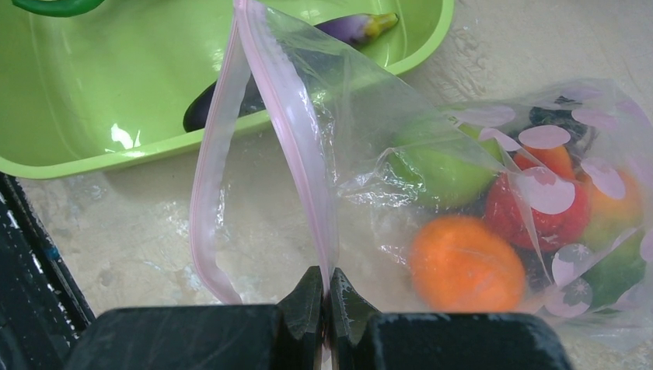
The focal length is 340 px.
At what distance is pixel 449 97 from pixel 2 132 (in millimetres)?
353

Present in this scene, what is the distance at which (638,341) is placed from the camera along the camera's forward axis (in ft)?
0.86

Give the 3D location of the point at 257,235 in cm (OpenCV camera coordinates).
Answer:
(-5.9, 4.3, 29.2)

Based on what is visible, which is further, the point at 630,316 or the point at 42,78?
the point at 42,78

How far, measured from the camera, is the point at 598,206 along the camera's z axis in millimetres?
221

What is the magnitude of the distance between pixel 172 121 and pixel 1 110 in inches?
4.50

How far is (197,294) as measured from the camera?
28.5 cm

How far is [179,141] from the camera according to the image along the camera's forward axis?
22.1 centimetres

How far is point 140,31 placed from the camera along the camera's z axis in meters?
0.32

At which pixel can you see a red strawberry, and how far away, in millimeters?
(540, 219), 222 millimeters

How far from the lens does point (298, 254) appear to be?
0.29 meters

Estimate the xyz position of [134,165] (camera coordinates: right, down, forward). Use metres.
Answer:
(-0.171, -0.017, 0.303)

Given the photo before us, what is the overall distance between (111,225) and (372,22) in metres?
0.29

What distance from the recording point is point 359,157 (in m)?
0.27

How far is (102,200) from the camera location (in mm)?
299

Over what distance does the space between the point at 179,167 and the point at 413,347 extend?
0.31m

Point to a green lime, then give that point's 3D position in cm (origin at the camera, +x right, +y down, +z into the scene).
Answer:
(439, 172), at (8.6, -0.9, 25.5)

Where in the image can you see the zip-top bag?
(361, 169)

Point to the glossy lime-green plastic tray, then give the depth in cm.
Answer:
[113,83], 31.2 cm

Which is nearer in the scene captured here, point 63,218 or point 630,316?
point 630,316

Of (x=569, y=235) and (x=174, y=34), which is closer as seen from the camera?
(x=569, y=235)
